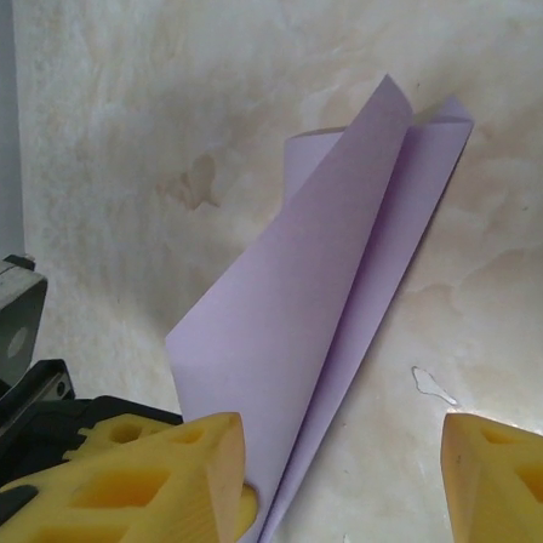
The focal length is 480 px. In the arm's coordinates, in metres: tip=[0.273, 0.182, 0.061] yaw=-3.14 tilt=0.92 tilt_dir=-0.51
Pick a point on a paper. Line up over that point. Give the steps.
Paper: at (269, 348)
Spot straight below the gripper: (487, 383)
Error right in the image ~ -0.051 m
Error up in the image ~ 0.006 m
Image right, in the arm's axes = (cos(yaw), sin(yaw)) = (cos(-3.14), sin(-3.14)) = (-1.000, -0.002)
Image up, in the arm's axes = (-sin(yaw), cos(yaw)) = (0.002, -1.000)
Move = error right * image right + error up * image up = -0.051 * (-1.000, -0.002) + 0.006 * (0.002, -1.000) = (0.051, -0.006) m
New position = tip + move = (0.273, 0.182) + (0.051, -0.006) = (0.324, 0.176) m
Distance to move = sqrt(0.051**2 + (-0.006)**2) = 0.051 m
Lined up to begin with (within 0.02 m)? 0.051 >= 0.02, so no
